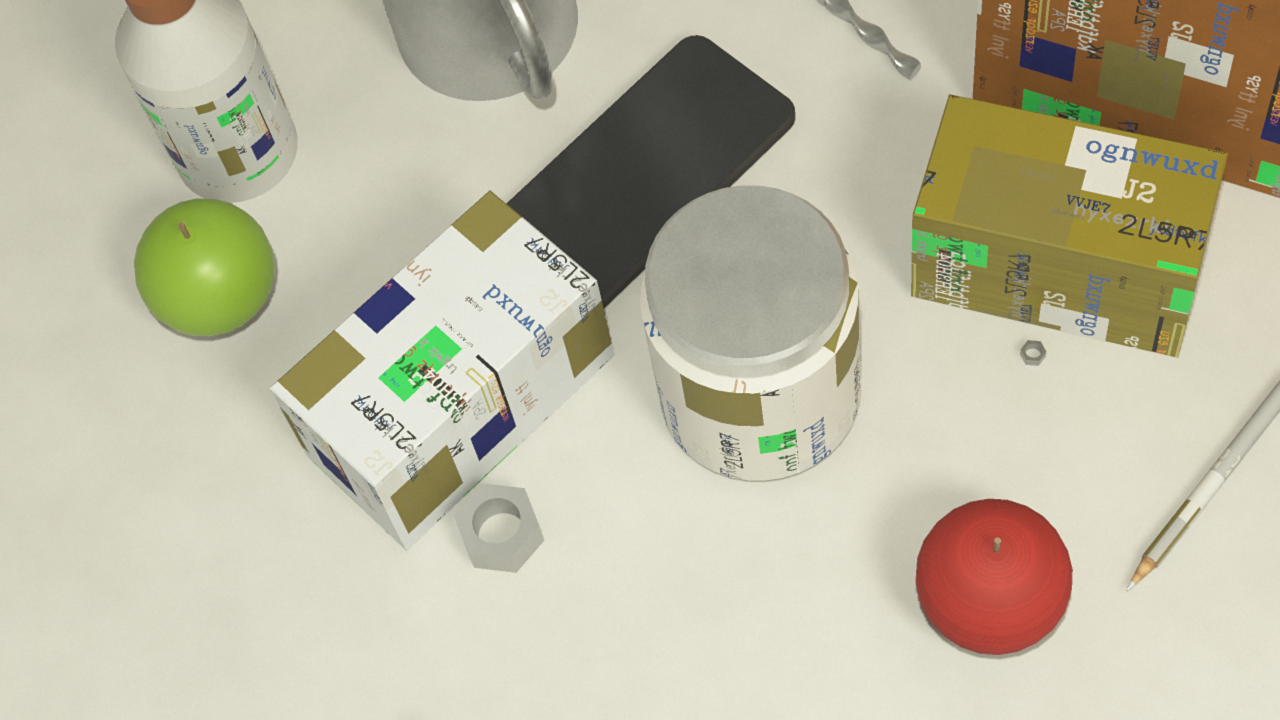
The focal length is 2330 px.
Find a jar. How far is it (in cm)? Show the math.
Pixel: (753, 332)
Endpoints: (648, 347), (858, 317)
Apparent size = sqrt((858 - 648)^2 + (347 - 317)^2) = 212 px
Physical size: about 8.4 cm
Distance from the camera = focal length * physical size / apparent size = 2330 * 8.4 / 212 = 92.3 cm
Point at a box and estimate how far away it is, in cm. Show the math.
Pixel: (1064, 224)
Endpoints: (920, 190), (1202, 255)
Apparent size = sqrt((1202 - 920)^2 + (255 - 190)^2) = 289 px
Physical size: about 11.7 cm
Distance from the camera = focal length * physical size / apparent size = 2330 * 11.7 / 289 = 94.3 cm
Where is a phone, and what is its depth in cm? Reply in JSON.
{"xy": [653, 159], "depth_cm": 106.1}
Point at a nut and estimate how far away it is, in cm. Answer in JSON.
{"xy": [1036, 346], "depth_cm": 100.7}
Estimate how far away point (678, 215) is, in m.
0.926
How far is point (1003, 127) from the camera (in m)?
0.974
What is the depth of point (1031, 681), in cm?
94.4
